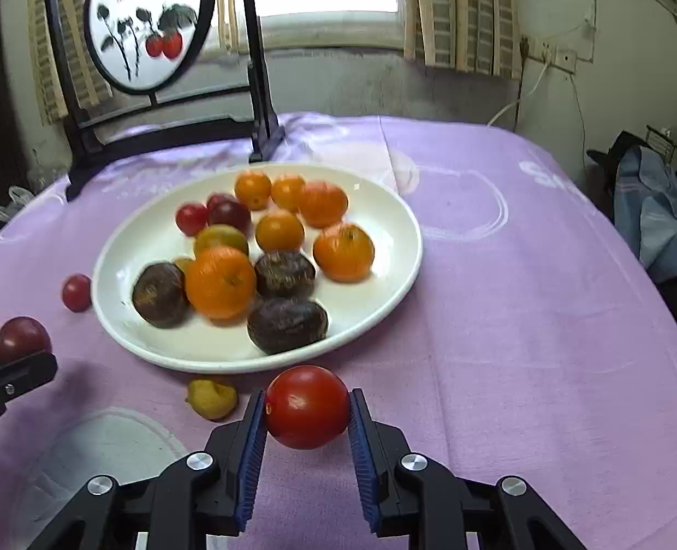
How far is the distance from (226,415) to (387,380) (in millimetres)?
93

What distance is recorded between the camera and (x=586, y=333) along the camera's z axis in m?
0.201

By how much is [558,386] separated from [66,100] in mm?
731

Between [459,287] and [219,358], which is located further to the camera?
[459,287]

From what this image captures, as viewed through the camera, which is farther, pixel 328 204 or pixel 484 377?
pixel 328 204

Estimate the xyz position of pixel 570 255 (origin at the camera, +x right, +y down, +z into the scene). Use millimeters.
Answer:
(222, -25, 267)

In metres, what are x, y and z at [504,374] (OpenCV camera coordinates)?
(0.103, 0.057, 0.182)

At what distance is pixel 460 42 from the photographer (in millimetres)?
669

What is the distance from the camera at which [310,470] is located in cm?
14.5

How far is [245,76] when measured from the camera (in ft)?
3.037

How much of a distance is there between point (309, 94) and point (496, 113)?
23.77 inches

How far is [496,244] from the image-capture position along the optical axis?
0.906 feet

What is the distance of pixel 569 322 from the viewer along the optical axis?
0.209 metres

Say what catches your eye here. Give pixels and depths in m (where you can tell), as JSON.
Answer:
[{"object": "loose red tomato", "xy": [77, 293], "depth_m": 0.222}, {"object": "small yellowish fruit", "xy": [212, 398], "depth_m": 0.155}, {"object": "clear glass dish", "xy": [99, 461]}, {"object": "black framed painted screen", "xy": [154, 79], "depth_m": 0.378}, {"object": "white oval plate", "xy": [378, 215], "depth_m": 0.287}]

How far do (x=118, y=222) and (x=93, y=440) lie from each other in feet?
0.885

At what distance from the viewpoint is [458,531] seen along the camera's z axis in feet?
0.160

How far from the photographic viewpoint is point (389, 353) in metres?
0.199

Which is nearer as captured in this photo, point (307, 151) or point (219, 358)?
point (219, 358)
